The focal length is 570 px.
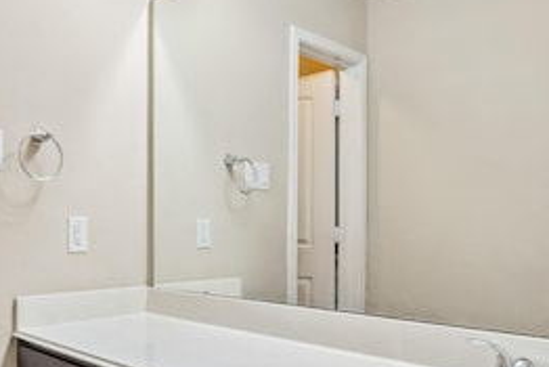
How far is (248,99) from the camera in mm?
1947

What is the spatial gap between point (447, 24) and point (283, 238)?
2.31 ft

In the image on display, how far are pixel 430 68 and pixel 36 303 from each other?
4.16ft

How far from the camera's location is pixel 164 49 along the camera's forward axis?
208cm

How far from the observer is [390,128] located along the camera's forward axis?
1.62 m

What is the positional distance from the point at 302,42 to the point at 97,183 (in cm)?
78

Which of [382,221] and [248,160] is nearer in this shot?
[382,221]

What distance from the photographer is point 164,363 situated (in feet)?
4.27

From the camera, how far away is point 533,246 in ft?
4.57

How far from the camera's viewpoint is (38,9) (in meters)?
1.74

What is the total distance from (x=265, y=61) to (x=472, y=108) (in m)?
0.66

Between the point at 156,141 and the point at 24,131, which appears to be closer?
the point at 24,131

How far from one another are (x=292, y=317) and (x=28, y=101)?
1.03 metres

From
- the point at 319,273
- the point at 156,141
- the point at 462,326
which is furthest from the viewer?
the point at 156,141

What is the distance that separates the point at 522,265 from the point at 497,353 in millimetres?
230

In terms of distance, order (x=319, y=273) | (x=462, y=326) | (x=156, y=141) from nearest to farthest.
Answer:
(x=462, y=326), (x=319, y=273), (x=156, y=141)

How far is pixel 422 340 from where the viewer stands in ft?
4.75

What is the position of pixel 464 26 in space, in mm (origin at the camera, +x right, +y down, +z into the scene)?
(414, -360, 1537)

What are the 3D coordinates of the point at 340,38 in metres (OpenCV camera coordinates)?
(0.16, -0.39, 1.72)

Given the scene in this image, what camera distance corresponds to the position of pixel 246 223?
1.91m

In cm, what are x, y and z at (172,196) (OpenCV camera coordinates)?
(-37, 5, 203)

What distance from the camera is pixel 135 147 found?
201cm

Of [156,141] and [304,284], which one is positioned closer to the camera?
[304,284]
